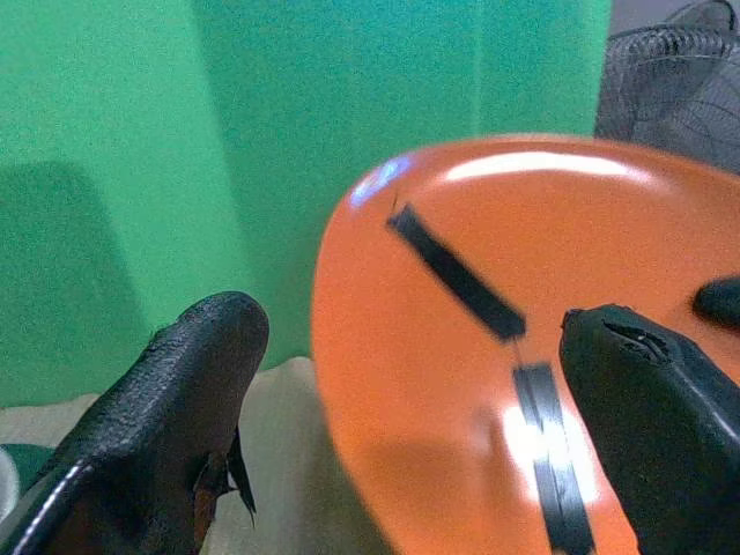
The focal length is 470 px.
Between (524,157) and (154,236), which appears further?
(154,236)

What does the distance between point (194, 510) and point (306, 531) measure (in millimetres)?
211

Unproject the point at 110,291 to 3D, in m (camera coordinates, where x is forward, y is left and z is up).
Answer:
(0.343, 0.193, -0.012)

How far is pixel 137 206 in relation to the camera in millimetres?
319

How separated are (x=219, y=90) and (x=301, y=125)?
55 millimetres

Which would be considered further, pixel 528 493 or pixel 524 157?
pixel 524 157

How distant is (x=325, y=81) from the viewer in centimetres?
30.2

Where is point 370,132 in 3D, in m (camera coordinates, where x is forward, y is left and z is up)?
(0.319, 0.003, 0.097)

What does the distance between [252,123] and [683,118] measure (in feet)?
2.00

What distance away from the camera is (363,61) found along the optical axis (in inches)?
11.81

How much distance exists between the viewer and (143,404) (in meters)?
0.06

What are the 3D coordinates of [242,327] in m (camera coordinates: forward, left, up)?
(0.089, 0.025, -0.010)

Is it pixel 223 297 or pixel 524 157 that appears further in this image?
pixel 524 157

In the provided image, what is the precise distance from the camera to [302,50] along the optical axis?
0.961 ft

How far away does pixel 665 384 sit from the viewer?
0.231 ft

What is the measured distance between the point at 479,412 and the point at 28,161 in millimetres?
310

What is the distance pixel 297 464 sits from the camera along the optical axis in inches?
11.81

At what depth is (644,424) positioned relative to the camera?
0.245 feet

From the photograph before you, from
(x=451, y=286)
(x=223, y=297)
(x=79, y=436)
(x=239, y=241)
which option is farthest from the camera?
(x=239, y=241)

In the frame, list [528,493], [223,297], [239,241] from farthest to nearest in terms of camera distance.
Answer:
[239,241] > [528,493] > [223,297]

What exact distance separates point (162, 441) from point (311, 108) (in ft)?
0.92

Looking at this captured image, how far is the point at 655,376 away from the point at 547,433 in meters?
0.11

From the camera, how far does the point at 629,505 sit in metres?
0.08
